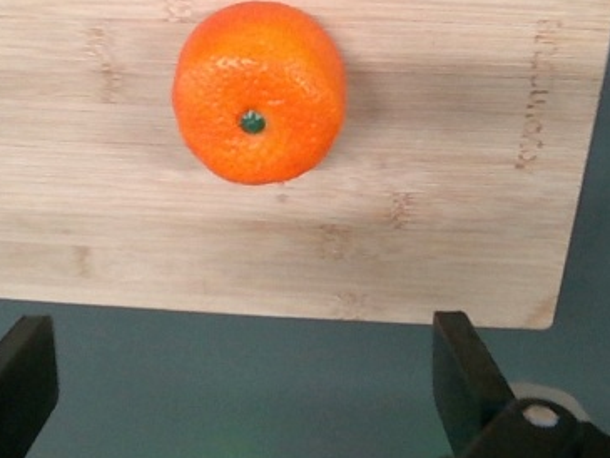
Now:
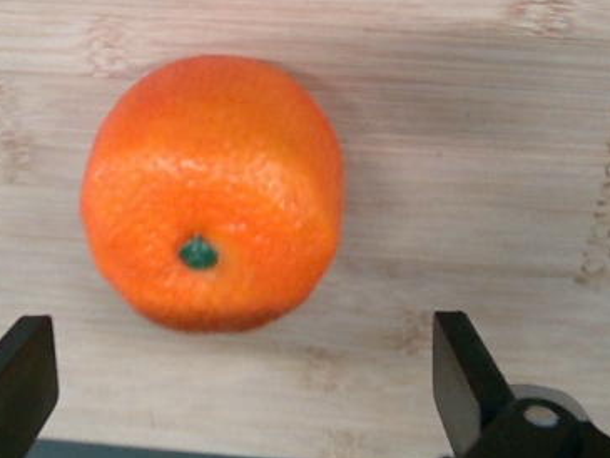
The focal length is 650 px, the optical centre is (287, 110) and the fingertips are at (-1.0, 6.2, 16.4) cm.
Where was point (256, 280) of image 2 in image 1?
[289, 138]
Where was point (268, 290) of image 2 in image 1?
[297, 145]
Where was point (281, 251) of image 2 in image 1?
[306, 118]
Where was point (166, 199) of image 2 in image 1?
[232, 84]
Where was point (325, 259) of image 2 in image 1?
[334, 127]
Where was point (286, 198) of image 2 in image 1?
[309, 83]
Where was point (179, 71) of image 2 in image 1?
[235, 8]
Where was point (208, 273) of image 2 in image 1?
[258, 135]
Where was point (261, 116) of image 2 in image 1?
[292, 31]
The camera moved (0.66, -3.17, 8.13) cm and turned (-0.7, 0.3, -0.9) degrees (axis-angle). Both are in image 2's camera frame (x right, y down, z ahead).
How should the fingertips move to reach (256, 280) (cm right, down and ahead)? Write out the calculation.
Same point in image 1: (289, 138)
Lens distortion: small
With the camera's turn undone = (289, 138) rotated by (0.7, -0.3, 0.9) degrees = (285, 130)
Parallax in y = 130 − 280 = -150 px
Pixels from centre = 130 − 110 = 20 px
Depth = (focal length × move down − pixels from centre × move ahead) ÷ parallax = (650 × (-3.17) − 20 × 8.13) ÷ (-150) = (-2060.5 − 162.6) ÷ (-150) = -2223.1 ÷ (-150) = 14.8 cm
Right of the camera = (x − centre x) × depth ÷ focal length = (256 − 287) × 14.8 ÷ 650 = -0.7 cm
Down from the camera = (y − centre y) × depth ÷ focal length = (280 − 110) × 14.8 ÷ 650 = 3.9 cm
From the fingertips = (right, down, depth) − fingertips = (-0.7, 3.9, 14.8) − (-1.0, 6.2, 16.4) = (0.3, -2.3, -1.6) cm
Between the fingers? no
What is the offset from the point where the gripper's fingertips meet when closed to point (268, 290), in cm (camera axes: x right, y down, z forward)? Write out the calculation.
Same point in image 1: (297, 145)
Lens distortion: small
With the camera's turn undone = (297, 145) rotated by (0.7, -0.3, 0.9) degrees = (293, 137)
Parallax in y = 137 − 290 = -153 px
Pixels from centre = 137 − 110 = 27 px
Depth = (focal length × move down − pixels from centre × move ahead) ÷ parallax = (650 × (-3.17) − 27 × 8.13) ÷ (-153) = (-2060.5 − 219.51) ÷ (-153) = -2280.01 ÷ (-153) = 14.9 cm
Right of the camera = (x − centre x) × depth ÷ focal length = (268 − 287) × 14.9 ÷ 650 = -0.4 cm
Down from the camera = (y − centre y) × depth ÷ focal length = (290 − 110) × 14.9 ÷ 650 = 4.1 cm
From the fingertips = (right, down, depth) − fingertips = (-0.4, 4.1, 14.9) − (-1.0, 6.2, 16.4) = (0.6, -2.1, -1.5) cm
Between the fingers? no
